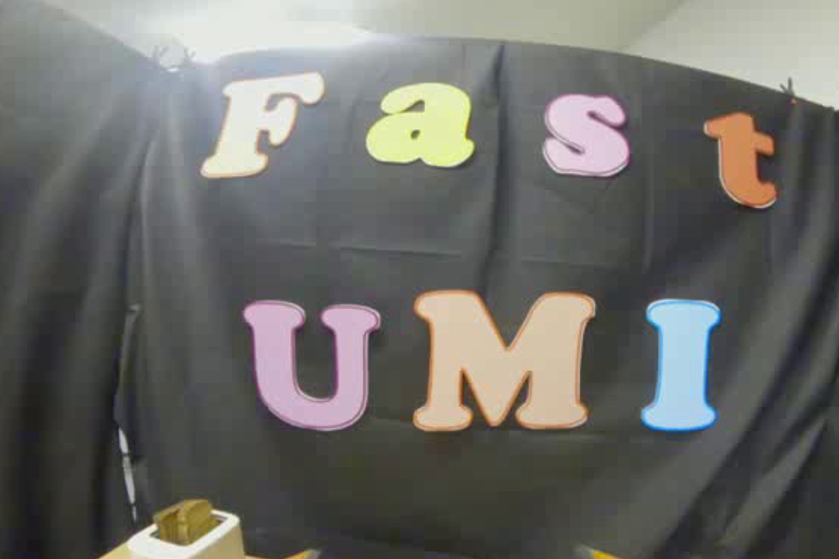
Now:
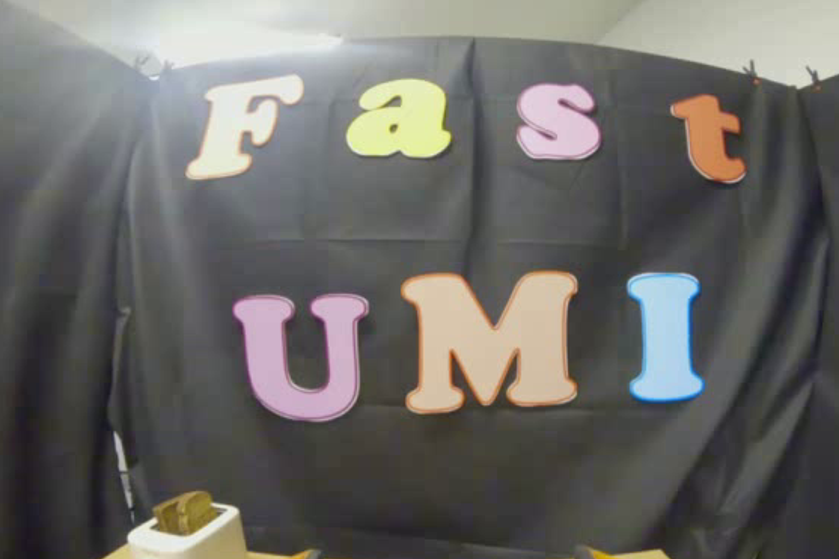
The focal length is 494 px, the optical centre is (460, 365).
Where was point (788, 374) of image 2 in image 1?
[802, 409]
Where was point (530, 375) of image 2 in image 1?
[541, 398]
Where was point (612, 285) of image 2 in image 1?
[631, 310]
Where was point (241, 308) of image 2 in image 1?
[252, 312]
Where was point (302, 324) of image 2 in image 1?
[312, 333]
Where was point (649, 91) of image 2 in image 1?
[683, 106]
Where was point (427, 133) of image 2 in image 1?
[449, 141]
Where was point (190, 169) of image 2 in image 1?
[205, 167]
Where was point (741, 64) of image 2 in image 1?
[779, 81]
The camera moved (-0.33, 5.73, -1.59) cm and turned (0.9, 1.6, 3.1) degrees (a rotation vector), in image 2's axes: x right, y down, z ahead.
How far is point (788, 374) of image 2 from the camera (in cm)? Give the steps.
In image 1: (802, 409)
Lens distortion: too large to triangulate
Depth ≈ 91.1 cm
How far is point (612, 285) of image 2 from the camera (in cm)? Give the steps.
In image 1: (631, 310)
Lens distortion: too large to triangulate
Depth ≈ 97.1 cm
